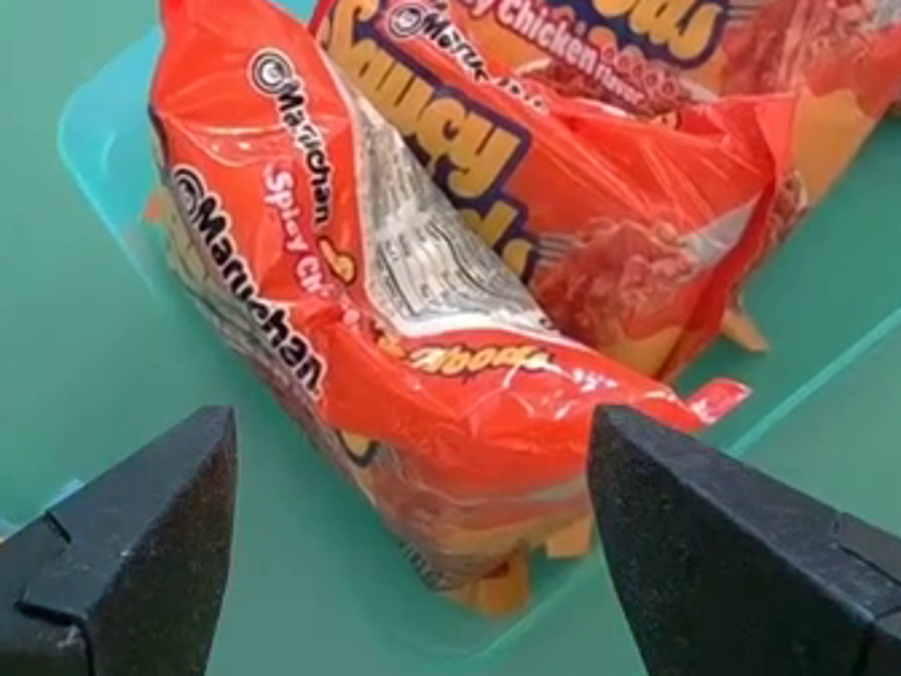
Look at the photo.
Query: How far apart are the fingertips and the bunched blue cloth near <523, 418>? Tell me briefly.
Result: The camera can't see the bunched blue cloth from here.
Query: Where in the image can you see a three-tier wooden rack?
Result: The camera can't see the three-tier wooden rack from here.
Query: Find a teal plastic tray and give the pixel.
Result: <103, 132>
